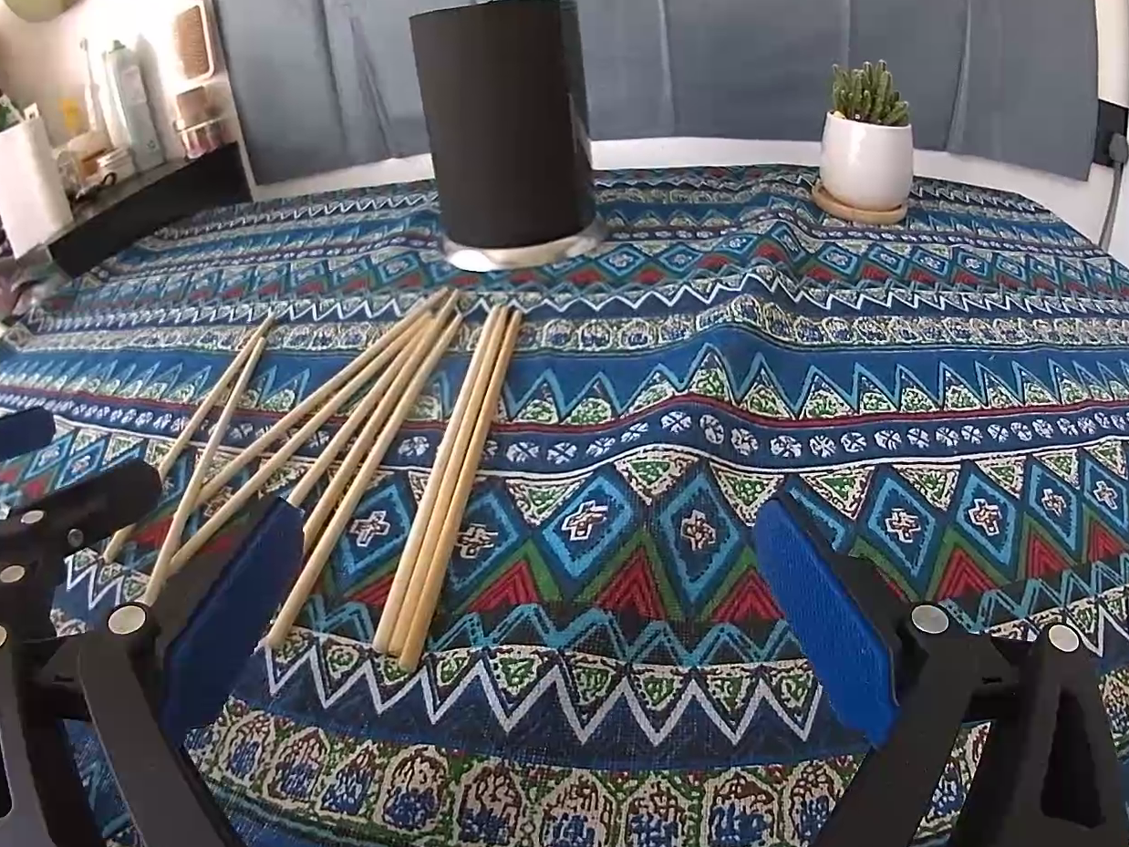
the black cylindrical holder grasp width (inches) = 3.8
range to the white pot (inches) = 13.1
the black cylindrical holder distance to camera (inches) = 11.7
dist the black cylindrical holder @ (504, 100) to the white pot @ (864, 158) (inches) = 10.2
